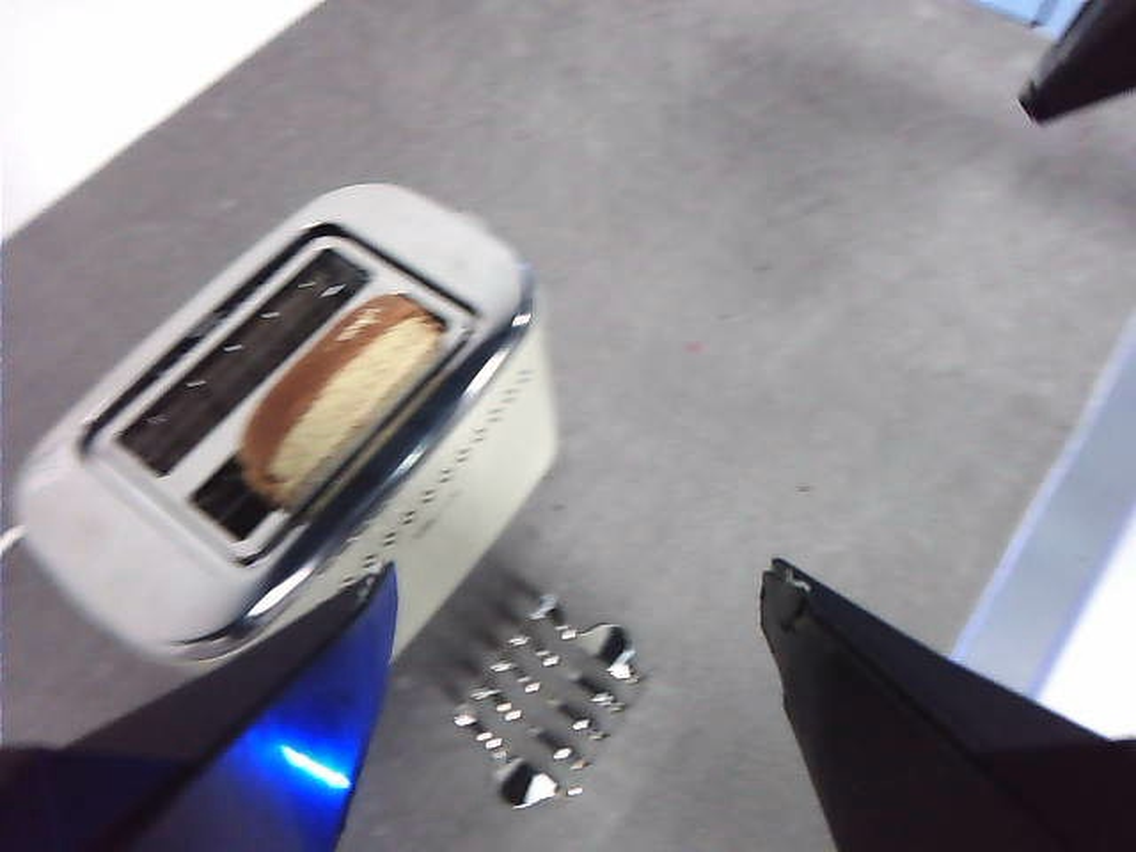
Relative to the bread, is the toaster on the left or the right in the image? Left.
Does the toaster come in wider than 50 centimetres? No.
